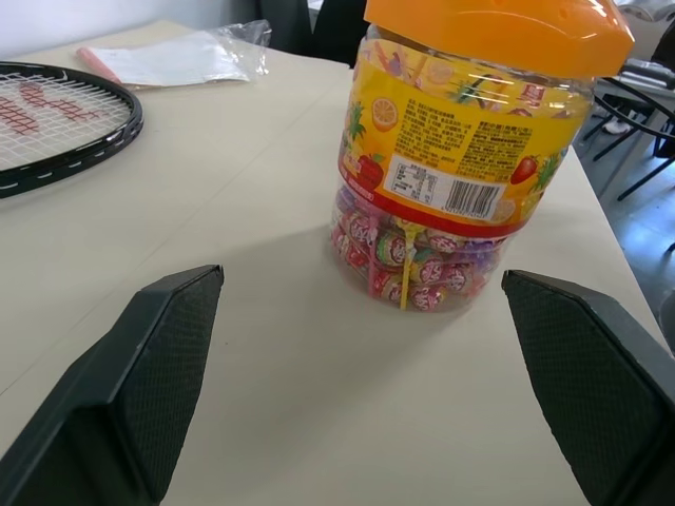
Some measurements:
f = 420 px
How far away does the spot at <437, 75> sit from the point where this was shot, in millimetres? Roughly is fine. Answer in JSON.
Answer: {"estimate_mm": 196}
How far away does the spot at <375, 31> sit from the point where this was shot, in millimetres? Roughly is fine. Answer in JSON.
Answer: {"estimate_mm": 217}
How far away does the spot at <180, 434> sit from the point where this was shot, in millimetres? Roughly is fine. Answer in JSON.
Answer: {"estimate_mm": 76}
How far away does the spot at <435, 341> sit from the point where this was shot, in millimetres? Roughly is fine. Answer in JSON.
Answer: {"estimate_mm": 269}
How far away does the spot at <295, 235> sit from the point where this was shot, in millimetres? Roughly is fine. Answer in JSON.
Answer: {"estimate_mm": 332}
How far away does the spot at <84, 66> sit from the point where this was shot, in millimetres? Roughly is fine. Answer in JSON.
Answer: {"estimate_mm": 534}
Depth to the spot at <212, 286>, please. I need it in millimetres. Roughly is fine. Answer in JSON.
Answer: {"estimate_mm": 97}
